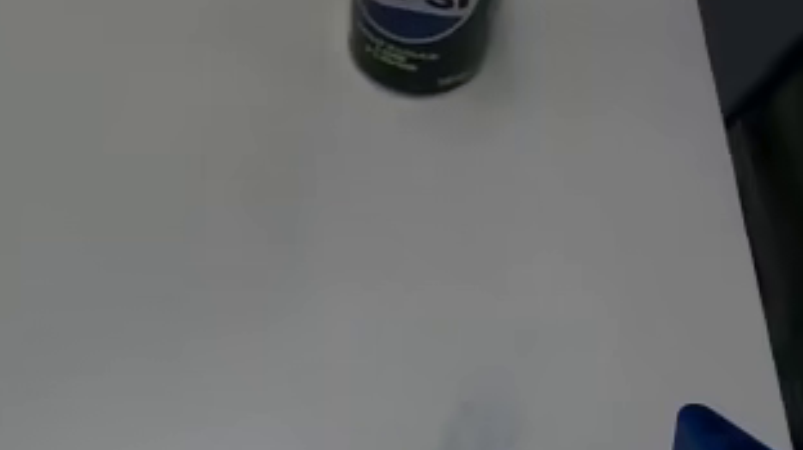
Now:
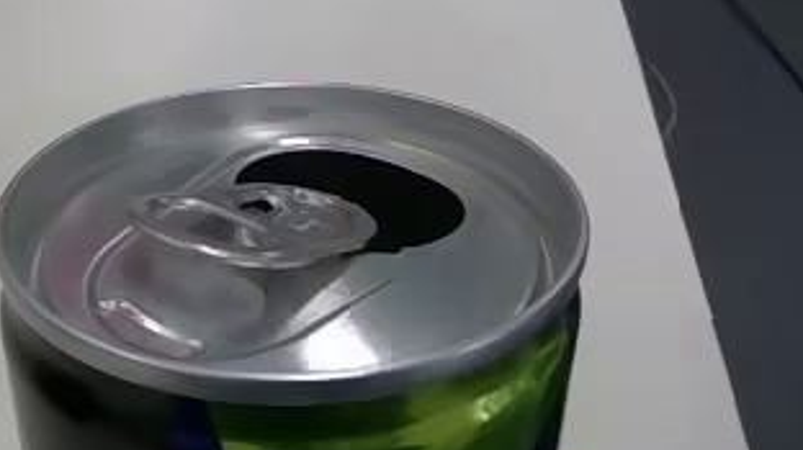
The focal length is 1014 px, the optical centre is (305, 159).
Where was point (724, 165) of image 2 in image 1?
out of view
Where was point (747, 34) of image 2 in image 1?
out of view
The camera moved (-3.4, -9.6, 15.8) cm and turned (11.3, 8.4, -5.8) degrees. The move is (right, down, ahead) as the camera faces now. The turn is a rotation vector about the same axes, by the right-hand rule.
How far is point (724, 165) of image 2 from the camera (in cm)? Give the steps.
Same point in image 1: out of view, so can't triangulate
Depth ≈ 164.9 cm
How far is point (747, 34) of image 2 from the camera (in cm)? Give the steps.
Same point in image 1: out of view, so can't triangulate
Depth ≈ 191.4 cm
